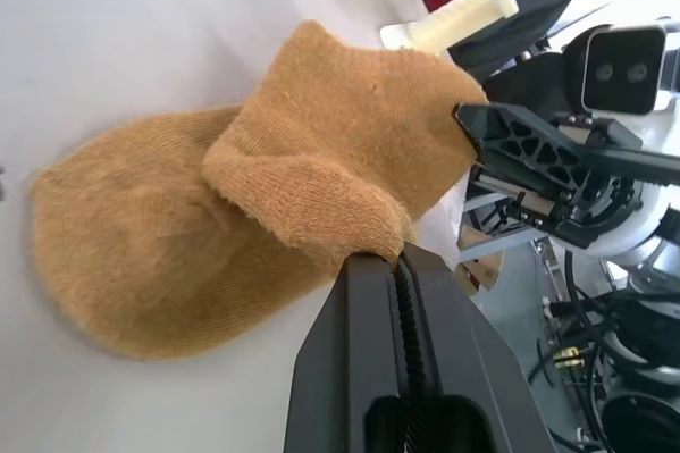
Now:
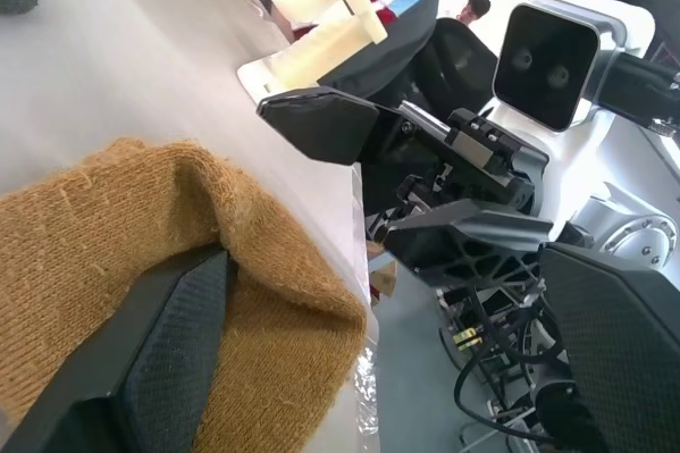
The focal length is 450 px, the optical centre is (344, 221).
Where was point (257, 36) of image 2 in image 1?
[401, 5]
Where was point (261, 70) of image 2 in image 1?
[400, 33]
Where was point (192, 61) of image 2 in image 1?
[346, 17]
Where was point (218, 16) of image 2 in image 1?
out of view
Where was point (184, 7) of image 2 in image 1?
out of view
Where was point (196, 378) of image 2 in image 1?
on the gripper
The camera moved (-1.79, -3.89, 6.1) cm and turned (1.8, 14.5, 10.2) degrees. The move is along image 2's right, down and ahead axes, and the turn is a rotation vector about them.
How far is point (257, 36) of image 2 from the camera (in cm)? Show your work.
Match in image 1: (401, 5)
Lens distortion: small
Corrected for the turn = (401, 5) rotated by (-1.8, -14.5, -10.2) degrees = (249, 23)
Shift in y = 23 - 36 = -13 px
Pixels from centre = 23 - 221 = -198 px
Depth = (focal length × move down - pixels from centre × move ahead) / shift = (450 × (-3.89) - (-198) × 6.1) / (-13) = (-1750.5 - (-1207.8)) / (-13) = -542.7 / (-13) = 41.7 cm
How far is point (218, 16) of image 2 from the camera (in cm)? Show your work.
Match in image 1: out of view, so can't triangulate
Estimated depth ≈ 35.7 cm
